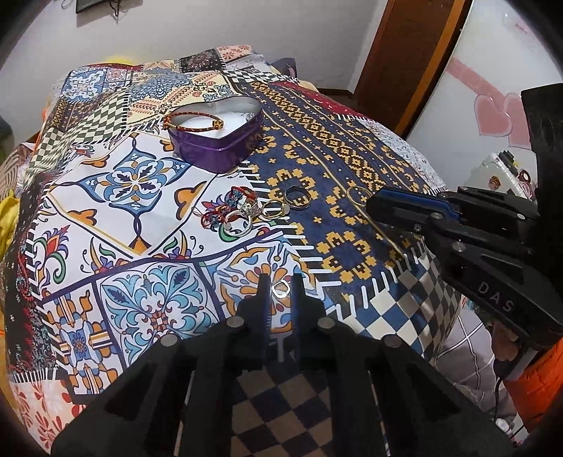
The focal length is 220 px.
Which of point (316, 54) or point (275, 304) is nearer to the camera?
point (275, 304)

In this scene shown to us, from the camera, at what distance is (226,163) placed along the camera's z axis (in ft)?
0.580

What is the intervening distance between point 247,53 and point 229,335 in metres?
0.836

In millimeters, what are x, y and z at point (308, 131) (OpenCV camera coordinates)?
(30, -110, 231)

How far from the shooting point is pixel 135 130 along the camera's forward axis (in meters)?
0.207

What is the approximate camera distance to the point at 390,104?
1.512 metres

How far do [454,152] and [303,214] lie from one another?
1082mm

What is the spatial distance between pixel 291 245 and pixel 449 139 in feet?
3.679

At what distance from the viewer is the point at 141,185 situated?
163mm

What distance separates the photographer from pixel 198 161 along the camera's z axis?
0.178 metres

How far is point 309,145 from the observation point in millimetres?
213

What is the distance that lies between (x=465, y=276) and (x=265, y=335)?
8.8cm

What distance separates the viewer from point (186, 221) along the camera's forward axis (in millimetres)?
146

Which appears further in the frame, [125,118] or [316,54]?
[316,54]

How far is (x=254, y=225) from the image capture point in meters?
0.153

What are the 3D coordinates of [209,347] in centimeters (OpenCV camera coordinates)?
(-2.5, 4.2, 6.3)

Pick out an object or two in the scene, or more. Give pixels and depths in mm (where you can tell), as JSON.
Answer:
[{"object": "wooden door", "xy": [412, 53]}, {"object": "purple heart-shaped tin", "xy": [225, 148], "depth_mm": 164}, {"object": "dark band ring", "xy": [297, 197]}, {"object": "small silver ring", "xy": [280, 289]}]
